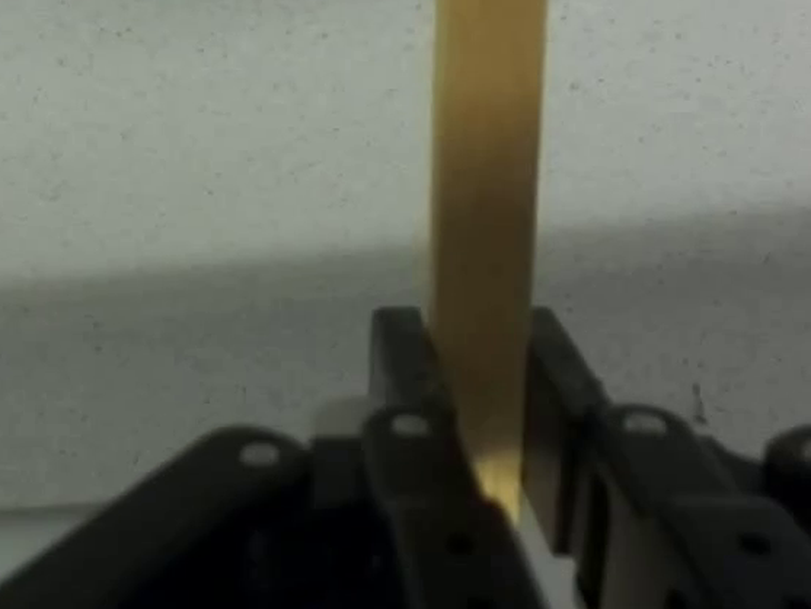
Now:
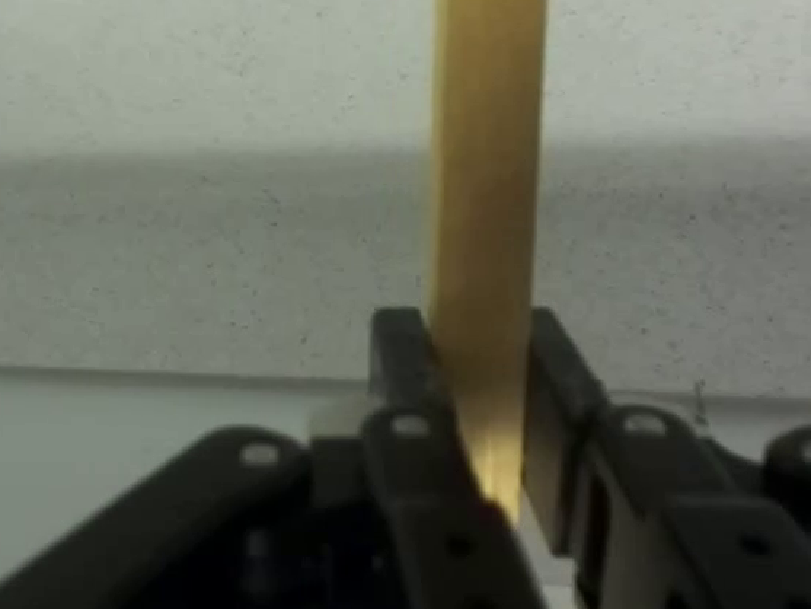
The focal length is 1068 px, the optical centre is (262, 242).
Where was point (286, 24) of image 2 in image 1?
[94, 147]
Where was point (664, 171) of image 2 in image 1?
hidden
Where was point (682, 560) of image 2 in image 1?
on the gripper
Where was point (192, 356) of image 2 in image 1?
[24, 489]
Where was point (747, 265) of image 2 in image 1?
hidden
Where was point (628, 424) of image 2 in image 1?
on the gripper
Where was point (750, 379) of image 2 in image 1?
hidden
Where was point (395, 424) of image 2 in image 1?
on the gripper
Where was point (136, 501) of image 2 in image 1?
on the gripper
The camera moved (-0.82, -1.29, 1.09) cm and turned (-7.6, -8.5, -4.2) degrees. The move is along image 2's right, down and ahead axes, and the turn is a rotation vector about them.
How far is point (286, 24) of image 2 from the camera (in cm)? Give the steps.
Match in image 1: (94, 147)
Lens distortion: small
Corrected for the turn = (94, 147) rotated by (7.6, 8.5, 4.2) degrees = (265, -3)
Disparity in y = -3 - 24 = -27 px
Pixels from centre = -3 - 242 = -245 px
Depth = (focal length × move down - pixels from centre × move ahead) / disparity = (1068 × (-1.29) - (-245) × 1.09) / (-27) = (-1377.72 - (-267.05)) / (-27) = -1110.67 / (-27) = 41.1 cm
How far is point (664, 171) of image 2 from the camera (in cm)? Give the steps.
Match in image 1: hidden, so can't triangulate
Estimated depth ≈ 46.8 cm
